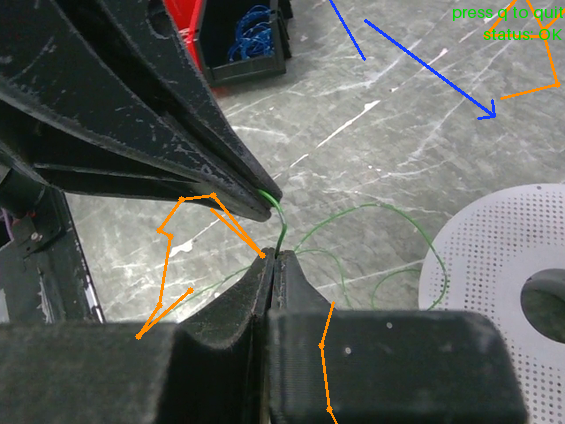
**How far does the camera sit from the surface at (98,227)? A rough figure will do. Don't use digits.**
Fifty-four centimetres

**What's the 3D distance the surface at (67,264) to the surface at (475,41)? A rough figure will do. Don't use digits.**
Sixty-one centimetres

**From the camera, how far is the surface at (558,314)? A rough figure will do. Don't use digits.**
Thirty-two centimetres

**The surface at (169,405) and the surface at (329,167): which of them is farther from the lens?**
The surface at (329,167)

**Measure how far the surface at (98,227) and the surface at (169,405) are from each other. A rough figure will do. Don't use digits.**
Fifty-six centimetres

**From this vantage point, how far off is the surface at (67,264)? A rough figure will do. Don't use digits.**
Fifty-two centimetres

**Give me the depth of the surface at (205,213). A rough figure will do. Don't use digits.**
Forty-nine centimetres

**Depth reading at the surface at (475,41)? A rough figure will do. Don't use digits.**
Forty-eight centimetres

